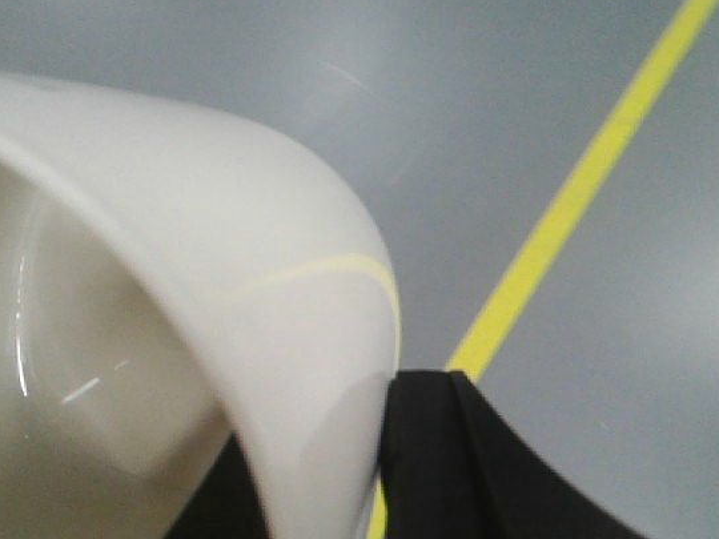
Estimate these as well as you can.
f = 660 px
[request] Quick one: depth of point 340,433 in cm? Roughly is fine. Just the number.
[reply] 9
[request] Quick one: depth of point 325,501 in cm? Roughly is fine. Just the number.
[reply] 8
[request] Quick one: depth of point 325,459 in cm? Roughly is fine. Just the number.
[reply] 8
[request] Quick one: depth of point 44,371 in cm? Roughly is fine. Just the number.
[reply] 17
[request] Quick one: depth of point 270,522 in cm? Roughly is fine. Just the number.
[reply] 8
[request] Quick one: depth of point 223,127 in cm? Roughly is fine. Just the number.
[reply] 12
